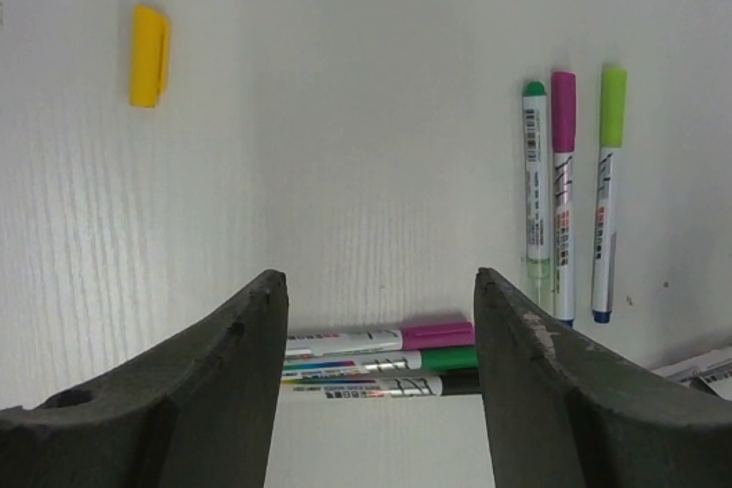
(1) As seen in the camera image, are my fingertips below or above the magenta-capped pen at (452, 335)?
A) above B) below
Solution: A
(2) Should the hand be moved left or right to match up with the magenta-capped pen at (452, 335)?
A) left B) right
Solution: B
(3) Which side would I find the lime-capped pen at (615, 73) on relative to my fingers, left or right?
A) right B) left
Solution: A
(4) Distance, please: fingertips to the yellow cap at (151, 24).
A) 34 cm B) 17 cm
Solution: B
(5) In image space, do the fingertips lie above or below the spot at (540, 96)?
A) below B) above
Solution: A
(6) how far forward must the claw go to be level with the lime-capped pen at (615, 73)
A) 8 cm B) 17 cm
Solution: B
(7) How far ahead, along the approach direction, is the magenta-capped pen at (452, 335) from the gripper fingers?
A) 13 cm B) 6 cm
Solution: B
